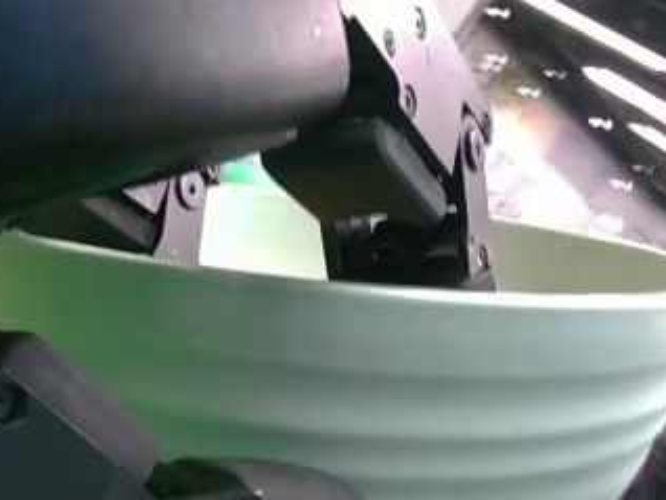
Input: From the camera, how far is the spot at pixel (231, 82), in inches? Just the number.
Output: 2.6
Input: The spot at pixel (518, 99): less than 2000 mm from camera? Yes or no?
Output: No.
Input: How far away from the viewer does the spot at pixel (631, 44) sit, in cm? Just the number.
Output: 523.9
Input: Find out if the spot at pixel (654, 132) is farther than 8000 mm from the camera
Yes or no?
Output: No.
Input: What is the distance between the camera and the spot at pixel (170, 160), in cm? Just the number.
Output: 6.4
